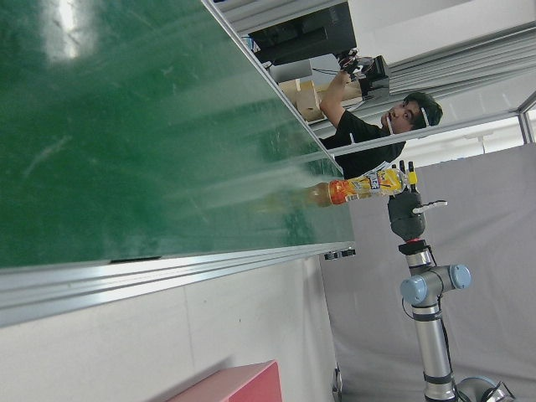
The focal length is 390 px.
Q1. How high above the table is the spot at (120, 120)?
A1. around 0.0 centimetres

